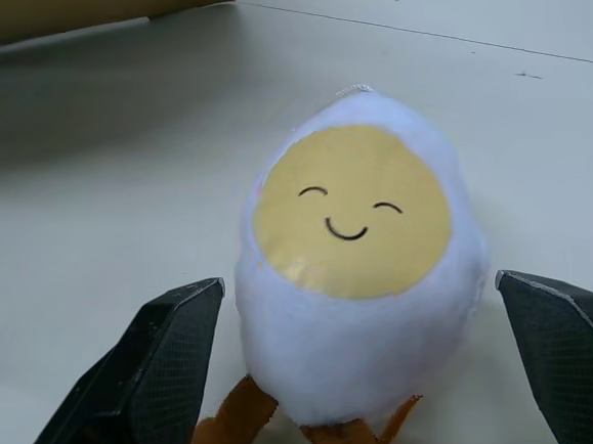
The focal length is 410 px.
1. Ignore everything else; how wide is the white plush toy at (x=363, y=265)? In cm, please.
Roughly 6.3 cm.
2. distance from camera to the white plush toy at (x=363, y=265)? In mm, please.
Roughly 86 mm from the viewpoint.
